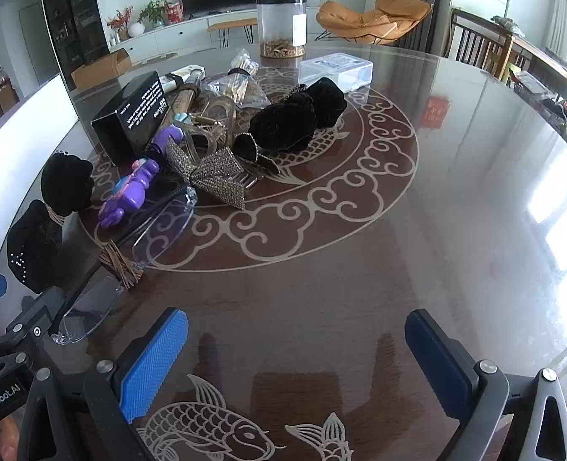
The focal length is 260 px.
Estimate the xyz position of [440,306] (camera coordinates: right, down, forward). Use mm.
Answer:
(91, 44, 126)

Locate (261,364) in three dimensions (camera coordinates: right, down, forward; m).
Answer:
(-0.012, 0.066, 0.115)

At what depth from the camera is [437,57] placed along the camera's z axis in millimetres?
441

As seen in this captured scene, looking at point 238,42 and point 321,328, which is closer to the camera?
point 321,328

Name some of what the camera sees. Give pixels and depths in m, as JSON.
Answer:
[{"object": "table", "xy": [437, 241], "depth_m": 0.151}]

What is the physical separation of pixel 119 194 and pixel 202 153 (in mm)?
66

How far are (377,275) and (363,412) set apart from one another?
0.08 m

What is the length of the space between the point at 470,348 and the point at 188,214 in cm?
20.1

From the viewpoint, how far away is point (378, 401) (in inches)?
3.93

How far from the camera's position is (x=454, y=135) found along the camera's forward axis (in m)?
0.23

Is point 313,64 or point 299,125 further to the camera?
point 313,64

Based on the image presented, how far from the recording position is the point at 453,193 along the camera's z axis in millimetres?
177

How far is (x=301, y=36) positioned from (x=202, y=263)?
41.5cm

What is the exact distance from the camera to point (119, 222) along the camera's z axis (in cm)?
17.3

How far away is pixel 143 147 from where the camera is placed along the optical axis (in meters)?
0.22

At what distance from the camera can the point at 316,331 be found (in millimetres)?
124

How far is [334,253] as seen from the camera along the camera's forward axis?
15.1 cm

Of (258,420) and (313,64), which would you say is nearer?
(258,420)
